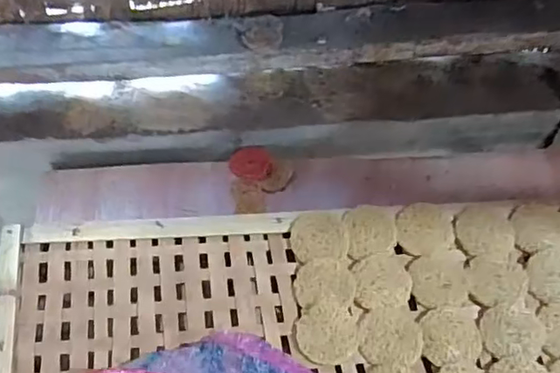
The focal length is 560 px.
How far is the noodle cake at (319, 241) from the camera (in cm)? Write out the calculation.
Endpoints: (289, 238), (349, 238)
True span: about 8.1 cm
Apparent span = 349 - 289 = 60 px
Distance from the camera = focal length * true span / apparent span = 560 * 8.1 / 60 = 75.6 cm
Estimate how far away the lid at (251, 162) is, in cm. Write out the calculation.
Endpoints: (228, 164), (274, 164)
True span: about 7.3 cm
Apparent span = 274 - 228 = 46 px
Distance from the camera = focal length * true span / apparent span = 560 * 7.3 / 46 = 88.9 cm
